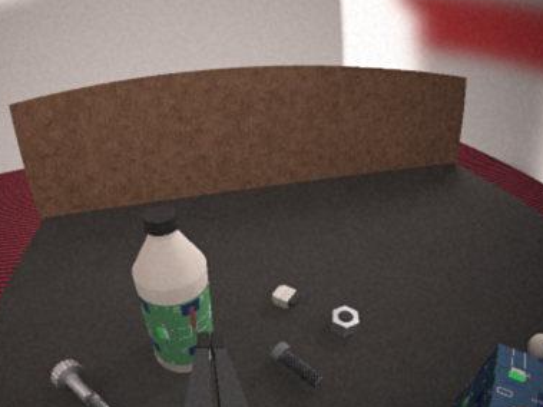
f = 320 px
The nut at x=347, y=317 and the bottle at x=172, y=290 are 9.3 inches apart.
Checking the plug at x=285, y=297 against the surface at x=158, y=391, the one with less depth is the surface at x=158, y=391.
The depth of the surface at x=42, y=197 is 22.6 inches.
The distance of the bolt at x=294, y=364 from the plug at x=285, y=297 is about 4.2 inches.
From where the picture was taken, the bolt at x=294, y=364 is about 12.1 inches away.
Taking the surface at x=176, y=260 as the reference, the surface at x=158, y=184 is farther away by 16.0 inches.
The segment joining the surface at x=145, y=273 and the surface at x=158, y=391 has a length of 5.6 inches.
